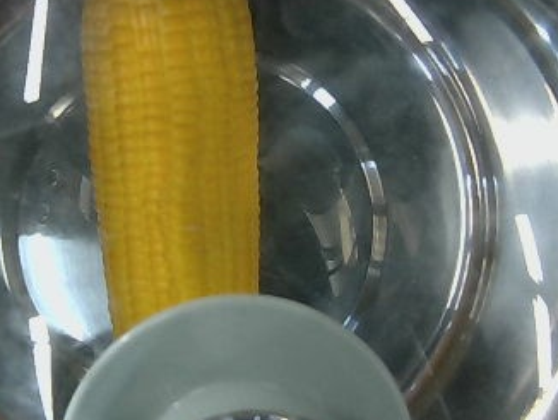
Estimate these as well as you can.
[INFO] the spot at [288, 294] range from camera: 29.5 centimetres
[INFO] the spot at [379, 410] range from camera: 15.2 centimetres
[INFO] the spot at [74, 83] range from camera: 22.6 centimetres
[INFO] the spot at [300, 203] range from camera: 28.9 centimetres
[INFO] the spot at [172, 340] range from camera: 14.2 centimetres
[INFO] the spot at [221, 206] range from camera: 22.6 centimetres
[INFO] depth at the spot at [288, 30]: 26.1 centimetres
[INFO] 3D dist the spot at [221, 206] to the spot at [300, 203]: 6.7 centimetres
